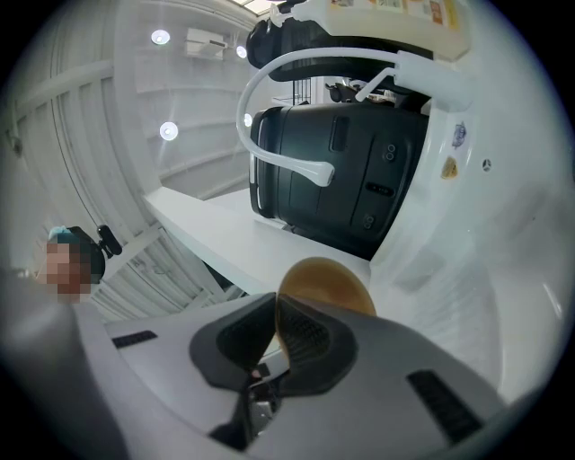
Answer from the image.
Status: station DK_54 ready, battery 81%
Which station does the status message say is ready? Station DK_54
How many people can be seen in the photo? One person can be seen.
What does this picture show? A fisheye view past a gripper's dark jaws shows a round tan object, a curved white spout, a large black item and a white room with a person off to the left.
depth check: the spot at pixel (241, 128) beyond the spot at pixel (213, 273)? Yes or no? no
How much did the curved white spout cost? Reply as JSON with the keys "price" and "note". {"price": null, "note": "The price can't be told from the photo."}
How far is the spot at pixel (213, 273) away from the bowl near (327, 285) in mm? 2691 mm
